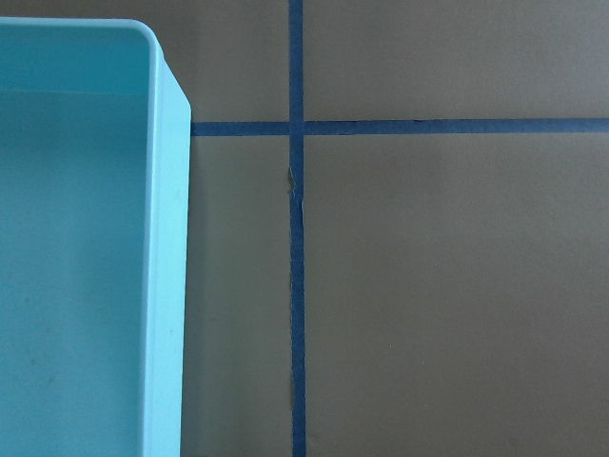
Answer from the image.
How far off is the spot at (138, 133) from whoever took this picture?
About 0.321 meters from the camera.
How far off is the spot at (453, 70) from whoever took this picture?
About 0.324 meters from the camera.
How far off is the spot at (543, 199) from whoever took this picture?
About 0.326 meters from the camera.
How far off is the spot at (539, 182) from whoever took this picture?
About 0.326 meters from the camera.
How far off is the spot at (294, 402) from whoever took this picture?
About 0.327 meters from the camera.
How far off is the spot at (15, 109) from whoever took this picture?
About 0.320 meters from the camera.
